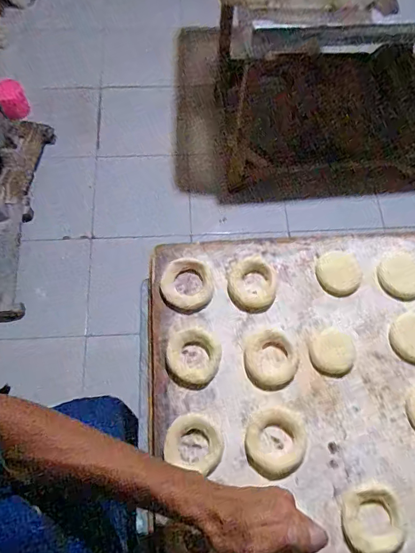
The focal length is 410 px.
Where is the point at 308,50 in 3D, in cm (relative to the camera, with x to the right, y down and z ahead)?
(31.0, -69.7, 126.1)

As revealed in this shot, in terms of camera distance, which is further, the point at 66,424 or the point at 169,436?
the point at 169,436

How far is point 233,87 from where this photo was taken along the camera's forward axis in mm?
1282

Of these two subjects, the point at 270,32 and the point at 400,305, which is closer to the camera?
the point at 400,305

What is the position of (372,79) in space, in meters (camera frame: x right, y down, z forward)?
(0.573, -0.685, 1.424)

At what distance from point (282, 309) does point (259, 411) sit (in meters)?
0.14

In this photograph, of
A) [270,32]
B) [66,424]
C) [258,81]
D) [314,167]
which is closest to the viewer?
[66,424]

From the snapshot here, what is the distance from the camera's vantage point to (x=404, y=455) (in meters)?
0.50

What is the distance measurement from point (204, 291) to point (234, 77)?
93.4 cm

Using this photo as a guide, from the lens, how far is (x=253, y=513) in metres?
0.37

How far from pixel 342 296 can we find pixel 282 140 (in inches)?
43.86

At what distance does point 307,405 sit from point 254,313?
138 mm

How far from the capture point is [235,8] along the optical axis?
1.14 metres

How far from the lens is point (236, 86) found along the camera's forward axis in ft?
4.21

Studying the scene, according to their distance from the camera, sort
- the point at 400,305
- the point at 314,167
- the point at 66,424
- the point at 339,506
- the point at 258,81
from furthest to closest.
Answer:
the point at 314,167, the point at 258,81, the point at 400,305, the point at 339,506, the point at 66,424

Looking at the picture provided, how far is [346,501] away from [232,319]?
10.13 inches

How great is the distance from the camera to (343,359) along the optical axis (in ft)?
1.79

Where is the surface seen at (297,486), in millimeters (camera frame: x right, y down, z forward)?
(106, 250, 486)

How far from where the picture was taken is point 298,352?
54.5 centimetres

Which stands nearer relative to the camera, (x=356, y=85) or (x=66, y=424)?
(x=66, y=424)

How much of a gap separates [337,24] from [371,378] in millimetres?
1084

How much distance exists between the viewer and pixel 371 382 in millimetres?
535

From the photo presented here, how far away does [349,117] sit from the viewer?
60.98 inches
